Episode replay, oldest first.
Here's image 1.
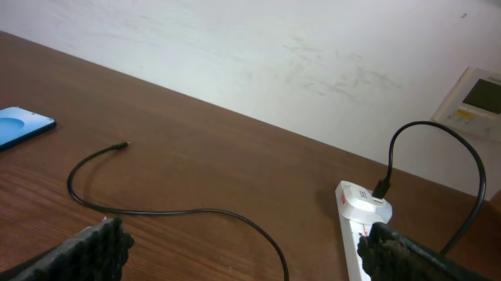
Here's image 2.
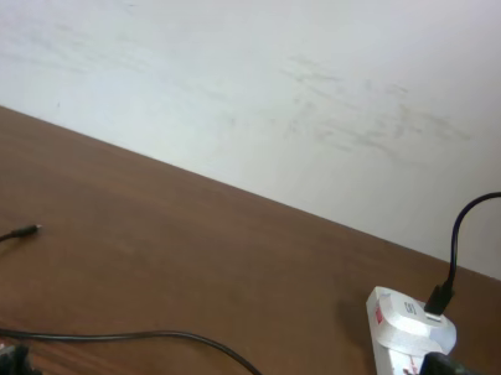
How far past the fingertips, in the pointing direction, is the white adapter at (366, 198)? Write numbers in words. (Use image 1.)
Twenty-two centimetres.
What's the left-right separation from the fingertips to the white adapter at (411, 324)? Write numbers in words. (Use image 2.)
Right: sixteen centimetres.
